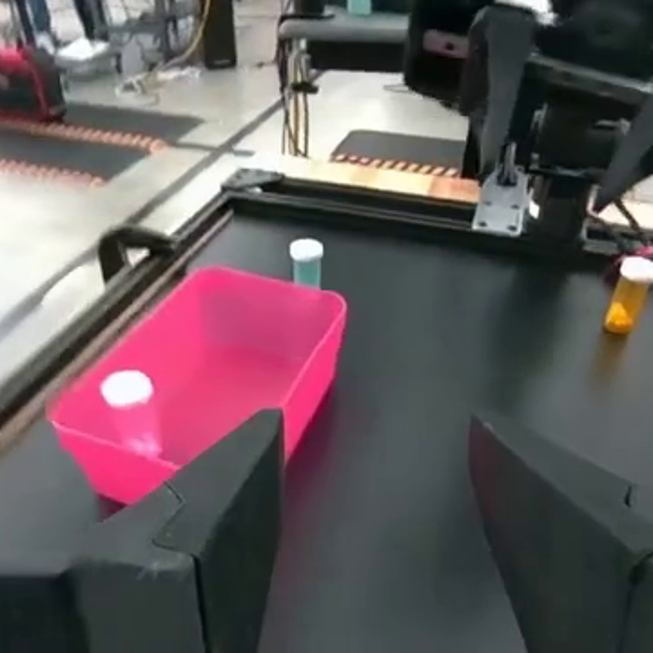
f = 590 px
If I wanted my jaws lined up with the red bin at column 202, row 380, how far would I slide sideways?
A) left: 10.8 cm
B) right: 10.8 cm
A) left: 10.8 cm
I need the approach-axis distance from the fingertips to the red bin at column 202, row 380.
A) 48.9 cm
B) 32.0 cm
B) 32.0 cm
